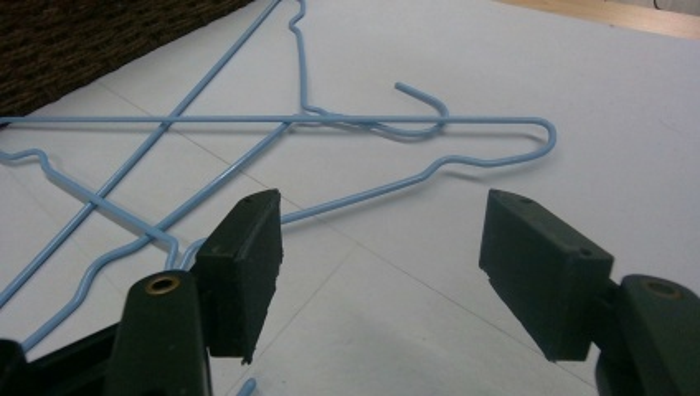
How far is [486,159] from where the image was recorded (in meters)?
0.218

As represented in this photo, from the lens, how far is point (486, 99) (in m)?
0.254

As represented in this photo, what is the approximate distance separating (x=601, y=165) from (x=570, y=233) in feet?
0.555

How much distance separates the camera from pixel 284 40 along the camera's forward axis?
1.086 ft

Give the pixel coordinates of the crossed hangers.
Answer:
(331, 121)

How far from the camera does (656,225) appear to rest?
180 mm

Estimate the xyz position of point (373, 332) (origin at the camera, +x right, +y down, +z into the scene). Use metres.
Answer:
(0.011, 0.059, 0.158)

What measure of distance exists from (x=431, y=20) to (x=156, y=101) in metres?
0.252

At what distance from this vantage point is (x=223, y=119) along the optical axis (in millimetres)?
259

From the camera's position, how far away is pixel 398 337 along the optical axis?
0.510 ft

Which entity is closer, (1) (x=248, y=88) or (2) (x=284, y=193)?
(2) (x=284, y=193)

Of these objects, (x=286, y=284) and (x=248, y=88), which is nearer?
(x=286, y=284)

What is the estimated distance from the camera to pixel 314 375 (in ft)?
0.487

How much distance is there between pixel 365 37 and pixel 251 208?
0.283 meters

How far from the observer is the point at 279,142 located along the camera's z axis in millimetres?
242

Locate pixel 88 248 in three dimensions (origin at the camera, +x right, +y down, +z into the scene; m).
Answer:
(-0.145, 0.028, 0.198)

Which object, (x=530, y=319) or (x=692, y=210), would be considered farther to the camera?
(x=692, y=210)

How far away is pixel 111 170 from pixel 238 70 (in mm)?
130
